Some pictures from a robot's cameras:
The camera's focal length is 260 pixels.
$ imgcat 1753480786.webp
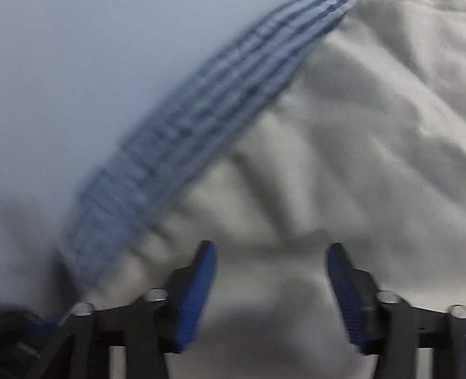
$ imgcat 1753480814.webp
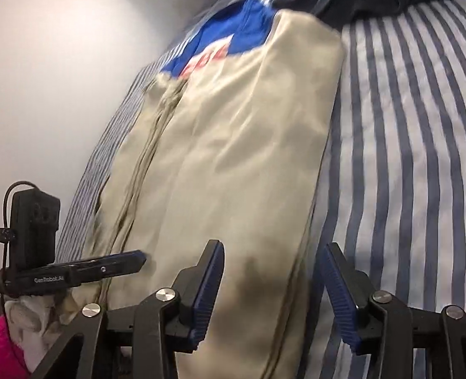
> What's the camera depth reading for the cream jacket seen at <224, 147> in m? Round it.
0.29 m
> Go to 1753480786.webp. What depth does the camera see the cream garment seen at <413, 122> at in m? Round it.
0.15 m
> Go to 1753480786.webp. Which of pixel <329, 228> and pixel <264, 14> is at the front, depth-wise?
Pixel <329, 228>
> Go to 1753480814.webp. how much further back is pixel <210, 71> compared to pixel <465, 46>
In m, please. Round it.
0.26 m
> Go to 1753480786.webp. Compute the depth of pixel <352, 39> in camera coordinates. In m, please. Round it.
0.19 m
